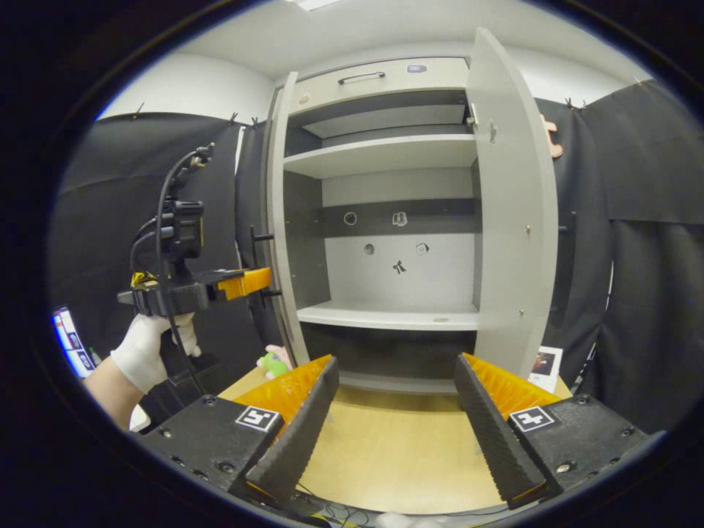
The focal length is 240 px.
Input: Depth estimate for the cabinet at pixel <385, 235>, please.
Output: 31.4 inches
Input: Depth estimate for the surface at <442, 425>, please.
Output: 20.5 inches
Input: Depth estimate for the surface at <560, 169>, please.
Output: 25.4 inches
Input: Depth estimate for the surface at <552, 224>, please.
Output: 5.6 inches
Input: Depth estimate for the surface at <303, 229>, please.
Output: 28.9 inches
Input: Depth estimate for the surface at <501, 346>, please.
Output: 10.4 inches
Input: In this picture, how far from the camera is the surface at <259, 355>?
Output: 48.2 inches
